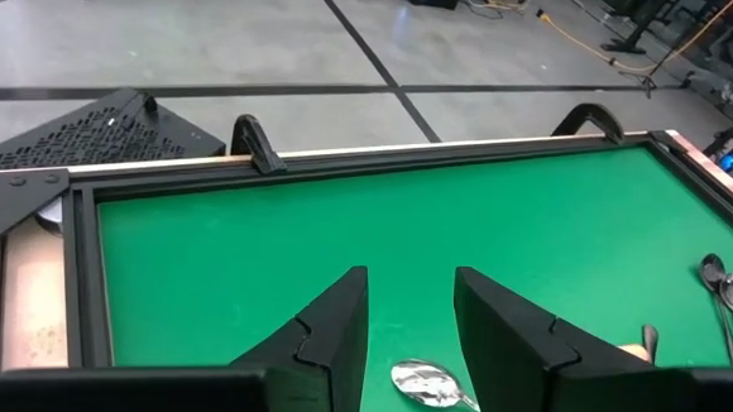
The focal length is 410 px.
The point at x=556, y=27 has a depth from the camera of 381 cm.
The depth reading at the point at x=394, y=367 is 31 cm.
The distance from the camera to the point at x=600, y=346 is 6 cm.
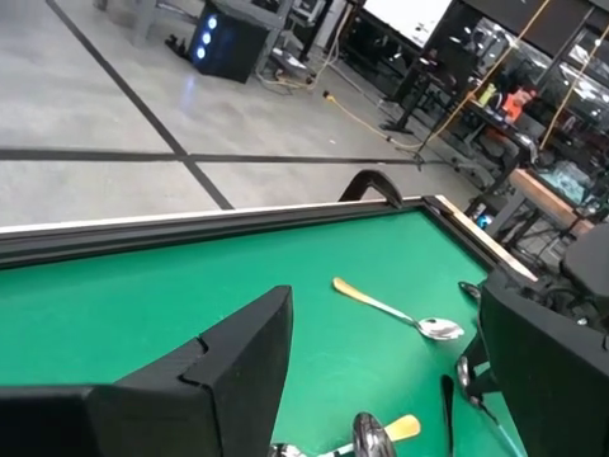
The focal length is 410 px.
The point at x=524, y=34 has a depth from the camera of 417 cm.
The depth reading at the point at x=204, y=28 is 302 cm.
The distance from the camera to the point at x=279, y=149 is 276 cm.
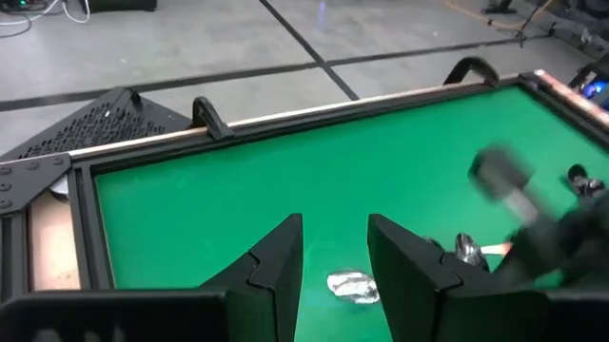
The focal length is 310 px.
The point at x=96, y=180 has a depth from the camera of 32 cm.
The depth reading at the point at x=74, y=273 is 26 cm.
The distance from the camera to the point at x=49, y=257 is 26 cm.
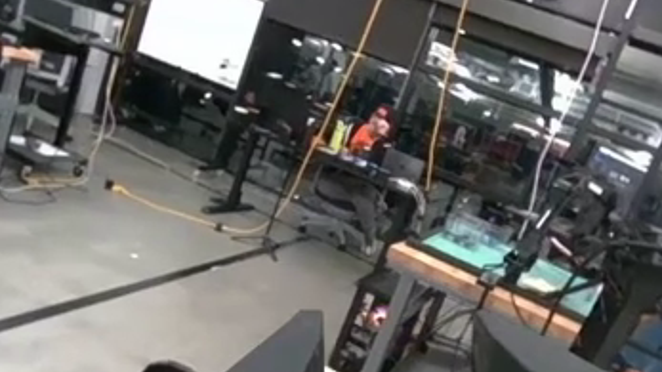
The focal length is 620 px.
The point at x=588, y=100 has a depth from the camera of 496 cm.
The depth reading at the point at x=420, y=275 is 207 cm.
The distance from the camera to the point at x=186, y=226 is 415 cm.
